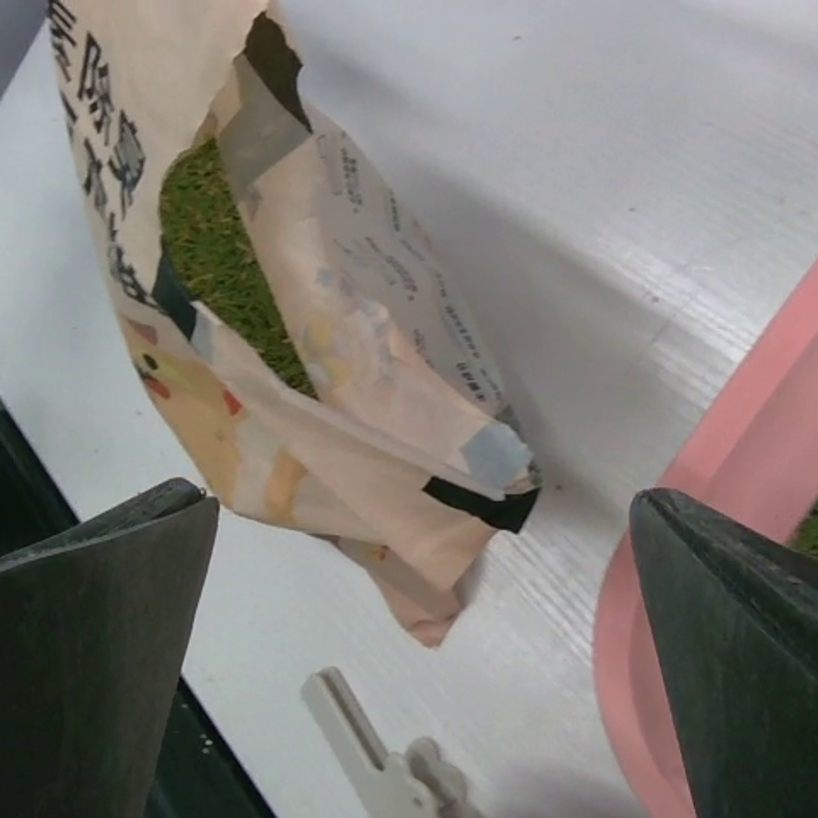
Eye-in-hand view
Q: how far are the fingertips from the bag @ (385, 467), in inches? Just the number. 1.3
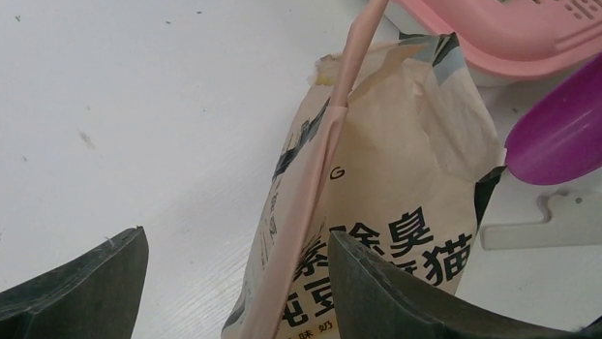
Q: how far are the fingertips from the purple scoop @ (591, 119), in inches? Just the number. 10.2
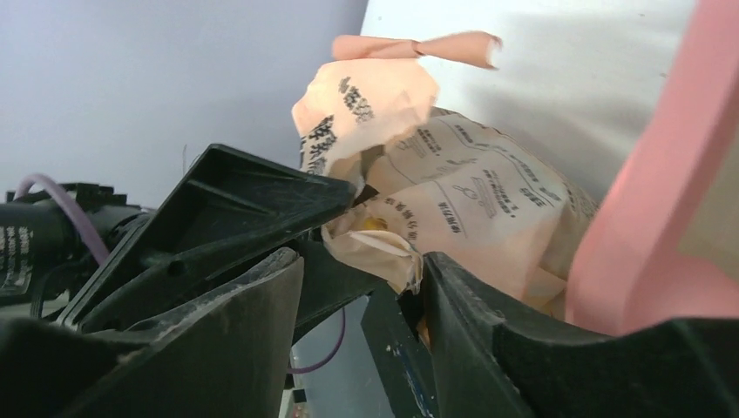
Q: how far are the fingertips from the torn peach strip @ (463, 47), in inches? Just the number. 4.1
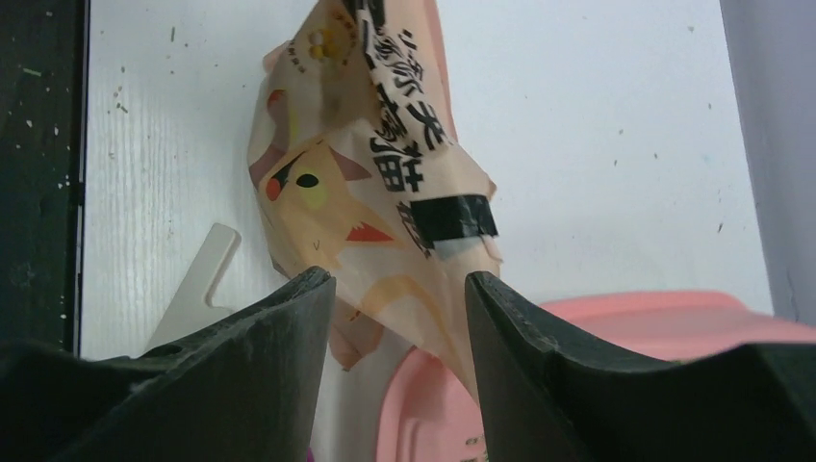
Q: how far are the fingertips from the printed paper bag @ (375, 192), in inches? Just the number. 2.4
